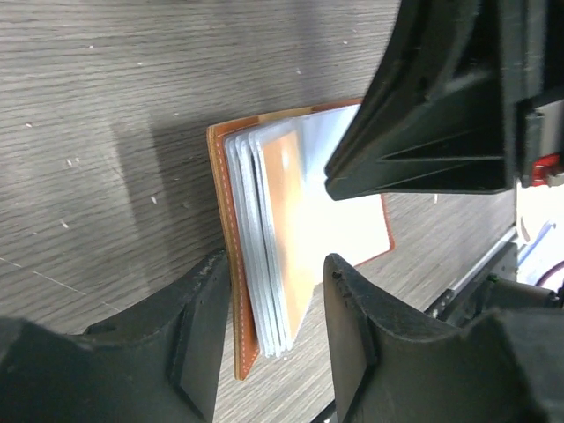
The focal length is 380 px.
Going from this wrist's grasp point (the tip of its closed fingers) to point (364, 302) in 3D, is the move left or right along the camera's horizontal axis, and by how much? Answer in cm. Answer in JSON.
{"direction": "right", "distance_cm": 2.2}

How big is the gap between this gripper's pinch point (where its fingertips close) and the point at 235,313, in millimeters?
27

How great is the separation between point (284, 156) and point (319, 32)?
93mm

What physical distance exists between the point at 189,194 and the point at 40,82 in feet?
0.224

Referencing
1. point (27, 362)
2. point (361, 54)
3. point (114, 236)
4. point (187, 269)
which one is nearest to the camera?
point (27, 362)

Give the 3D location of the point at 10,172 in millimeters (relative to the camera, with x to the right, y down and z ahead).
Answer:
(-89, -13, 124)

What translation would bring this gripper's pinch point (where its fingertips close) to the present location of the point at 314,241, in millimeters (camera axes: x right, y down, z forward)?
(19, -3, 47)

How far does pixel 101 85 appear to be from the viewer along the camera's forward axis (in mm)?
139

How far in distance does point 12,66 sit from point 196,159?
2.85 inches

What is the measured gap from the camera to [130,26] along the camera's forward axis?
0.472 ft

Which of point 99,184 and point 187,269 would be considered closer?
point 99,184

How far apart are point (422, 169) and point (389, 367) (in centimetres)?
12.5

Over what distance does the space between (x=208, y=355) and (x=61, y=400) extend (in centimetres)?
6.1

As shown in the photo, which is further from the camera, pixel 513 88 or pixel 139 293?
pixel 139 293

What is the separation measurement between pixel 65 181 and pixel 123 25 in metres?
0.062

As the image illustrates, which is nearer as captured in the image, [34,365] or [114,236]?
[34,365]

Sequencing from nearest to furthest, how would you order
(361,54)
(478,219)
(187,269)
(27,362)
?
(27,362), (187,269), (361,54), (478,219)

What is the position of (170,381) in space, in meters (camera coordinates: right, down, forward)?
(-0.019, 0.029, 0.066)

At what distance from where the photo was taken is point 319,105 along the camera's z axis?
214 mm

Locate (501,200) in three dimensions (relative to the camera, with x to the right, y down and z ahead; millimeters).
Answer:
(256, -13, 440)

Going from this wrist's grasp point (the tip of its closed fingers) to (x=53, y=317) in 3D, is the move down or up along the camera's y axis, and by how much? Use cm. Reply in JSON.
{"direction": "down", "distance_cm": 2.0}

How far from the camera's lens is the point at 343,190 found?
178mm

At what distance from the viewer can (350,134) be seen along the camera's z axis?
6.58 inches

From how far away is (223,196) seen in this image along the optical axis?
0.143m

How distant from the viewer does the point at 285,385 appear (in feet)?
0.742

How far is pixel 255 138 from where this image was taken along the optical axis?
5.52 inches

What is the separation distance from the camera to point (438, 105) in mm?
130
